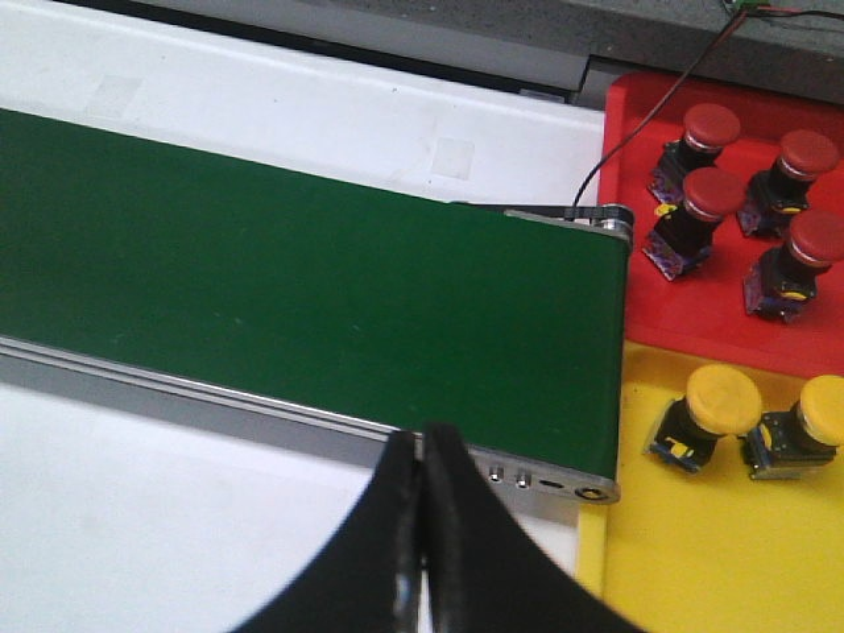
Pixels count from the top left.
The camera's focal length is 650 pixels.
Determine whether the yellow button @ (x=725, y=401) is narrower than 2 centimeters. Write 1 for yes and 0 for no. 0
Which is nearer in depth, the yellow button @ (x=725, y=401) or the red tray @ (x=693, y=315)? The yellow button.
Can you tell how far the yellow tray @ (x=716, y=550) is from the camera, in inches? 14.3 inches.
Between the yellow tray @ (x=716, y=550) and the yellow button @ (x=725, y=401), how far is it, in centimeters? 9.6 centimeters.
